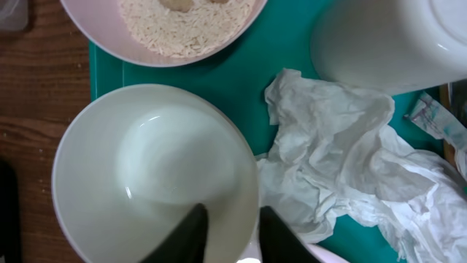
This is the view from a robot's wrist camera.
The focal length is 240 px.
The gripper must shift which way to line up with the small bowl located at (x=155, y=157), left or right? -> Left
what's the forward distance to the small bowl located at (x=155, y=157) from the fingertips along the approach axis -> ~2.4 inches
